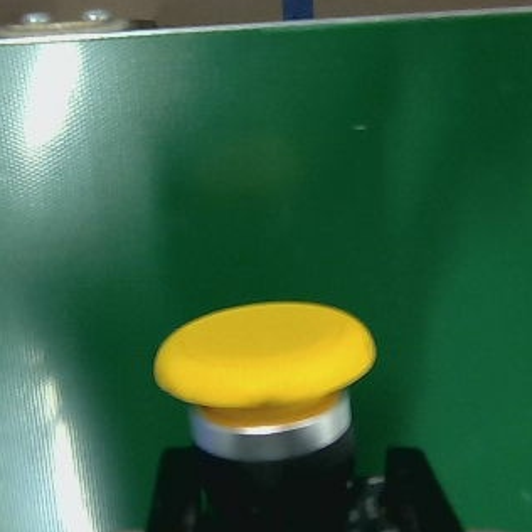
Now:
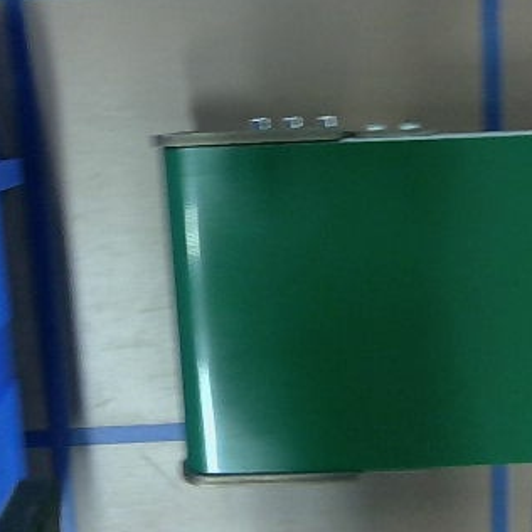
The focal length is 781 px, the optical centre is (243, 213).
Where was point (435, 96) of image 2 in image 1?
out of view
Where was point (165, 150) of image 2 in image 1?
out of view
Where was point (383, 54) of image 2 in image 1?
out of view
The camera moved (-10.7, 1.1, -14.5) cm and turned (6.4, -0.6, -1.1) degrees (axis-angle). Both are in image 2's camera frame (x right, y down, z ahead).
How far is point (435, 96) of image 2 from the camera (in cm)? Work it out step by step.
Same point in image 1: out of view, so can't triangulate
Depth ≈ 40.2 cm
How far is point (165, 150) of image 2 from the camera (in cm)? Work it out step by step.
Same point in image 1: out of view, so can't triangulate
Depth ≈ 33.7 cm
